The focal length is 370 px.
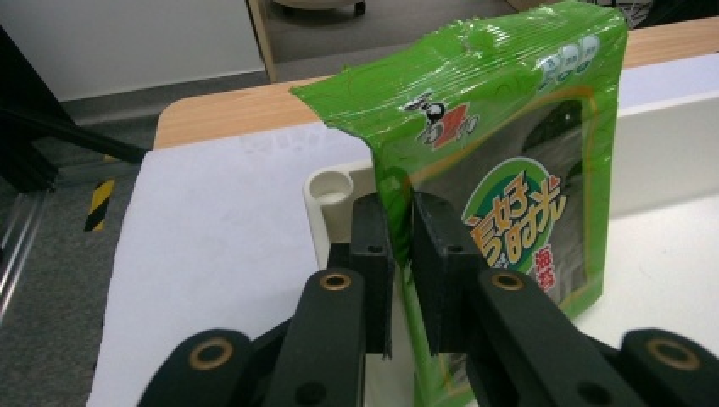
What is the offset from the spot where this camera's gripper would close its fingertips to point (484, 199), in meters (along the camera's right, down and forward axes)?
(0.031, -0.009, 0.007)

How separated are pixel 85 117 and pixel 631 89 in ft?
4.727

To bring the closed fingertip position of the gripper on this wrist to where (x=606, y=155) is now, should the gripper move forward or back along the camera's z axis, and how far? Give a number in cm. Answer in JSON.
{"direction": "forward", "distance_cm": 3.4}

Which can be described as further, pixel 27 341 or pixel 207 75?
pixel 207 75

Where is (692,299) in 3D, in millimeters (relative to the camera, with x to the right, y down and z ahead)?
(171, 49, 187)

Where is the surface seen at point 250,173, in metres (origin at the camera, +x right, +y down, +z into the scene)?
(-0.076, -0.020, 0.253)

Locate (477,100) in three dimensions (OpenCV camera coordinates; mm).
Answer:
(31, -28, 99)

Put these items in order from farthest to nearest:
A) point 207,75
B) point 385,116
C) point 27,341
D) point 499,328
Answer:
point 207,75, point 27,341, point 385,116, point 499,328

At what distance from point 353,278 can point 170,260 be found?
179 millimetres

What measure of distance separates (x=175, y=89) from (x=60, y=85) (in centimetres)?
31.6

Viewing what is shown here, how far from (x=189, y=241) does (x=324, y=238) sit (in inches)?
5.81

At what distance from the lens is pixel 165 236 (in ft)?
0.733

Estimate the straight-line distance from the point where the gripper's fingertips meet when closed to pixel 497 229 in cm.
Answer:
4.2

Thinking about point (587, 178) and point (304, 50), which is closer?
point (587, 178)

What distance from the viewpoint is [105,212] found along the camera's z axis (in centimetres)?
101.2

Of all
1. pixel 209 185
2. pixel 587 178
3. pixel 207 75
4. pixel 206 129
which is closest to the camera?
pixel 587 178

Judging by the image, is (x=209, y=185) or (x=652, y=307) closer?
(x=652, y=307)

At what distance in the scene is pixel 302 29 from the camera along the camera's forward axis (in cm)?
161.2

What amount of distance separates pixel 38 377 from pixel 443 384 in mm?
973

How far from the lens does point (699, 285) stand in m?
0.191

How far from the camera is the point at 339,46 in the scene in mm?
1512

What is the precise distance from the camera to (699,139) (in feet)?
0.608

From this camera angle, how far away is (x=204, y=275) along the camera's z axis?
0.675 ft

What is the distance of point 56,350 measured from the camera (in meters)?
0.782

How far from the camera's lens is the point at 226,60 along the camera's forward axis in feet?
4.083

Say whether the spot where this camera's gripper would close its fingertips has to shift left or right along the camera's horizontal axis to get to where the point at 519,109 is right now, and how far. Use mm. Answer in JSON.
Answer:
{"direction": "right", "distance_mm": 38}

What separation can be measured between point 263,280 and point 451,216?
5.59 inches
